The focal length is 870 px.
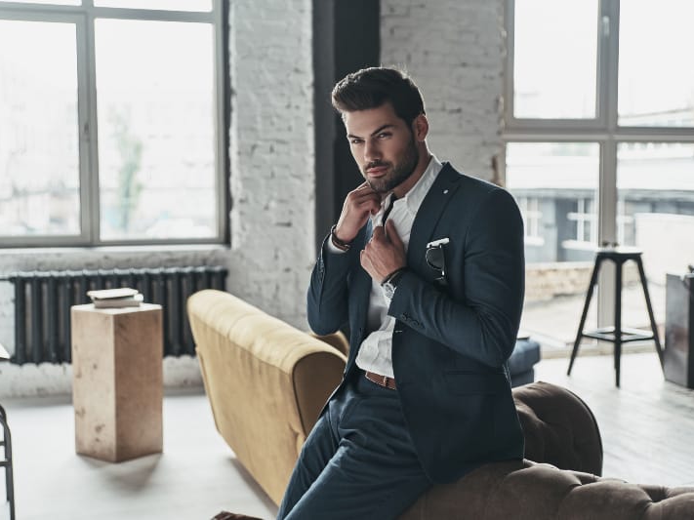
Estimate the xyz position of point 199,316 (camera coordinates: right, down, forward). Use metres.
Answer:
(-0.69, 0.27, 4.11)

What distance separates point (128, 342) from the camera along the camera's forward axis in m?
4.26

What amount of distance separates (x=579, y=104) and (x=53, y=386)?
4.54 metres

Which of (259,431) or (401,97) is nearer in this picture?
(401,97)

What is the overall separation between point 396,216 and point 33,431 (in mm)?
3652

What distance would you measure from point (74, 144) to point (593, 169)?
13.2 feet

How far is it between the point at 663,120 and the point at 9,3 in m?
5.09

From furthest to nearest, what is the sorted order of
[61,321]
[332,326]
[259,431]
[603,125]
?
[603,125], [61,321], [259,431], [332,326]

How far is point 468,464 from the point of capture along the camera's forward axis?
171 centimetres

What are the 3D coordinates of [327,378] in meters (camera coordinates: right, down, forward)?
(-0.06, 0.38, 2.78)

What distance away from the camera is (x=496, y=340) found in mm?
1609

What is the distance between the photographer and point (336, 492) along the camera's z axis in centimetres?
173

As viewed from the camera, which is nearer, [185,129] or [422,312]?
[422,312]

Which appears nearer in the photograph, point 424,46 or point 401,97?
point 401,97

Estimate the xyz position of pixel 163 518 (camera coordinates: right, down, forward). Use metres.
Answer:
(-0.73, 1.03, 3.47)

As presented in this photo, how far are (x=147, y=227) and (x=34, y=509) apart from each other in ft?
9.31

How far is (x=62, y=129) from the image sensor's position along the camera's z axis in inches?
232

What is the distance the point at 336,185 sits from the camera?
16.7ft

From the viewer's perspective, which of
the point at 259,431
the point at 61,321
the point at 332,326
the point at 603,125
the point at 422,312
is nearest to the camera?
the point at 422,312

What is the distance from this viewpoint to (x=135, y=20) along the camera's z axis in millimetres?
5988

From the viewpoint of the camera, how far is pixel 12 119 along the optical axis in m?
5.82

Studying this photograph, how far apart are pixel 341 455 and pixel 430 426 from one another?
0.73 ft

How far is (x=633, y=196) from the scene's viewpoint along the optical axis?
7.18 meters
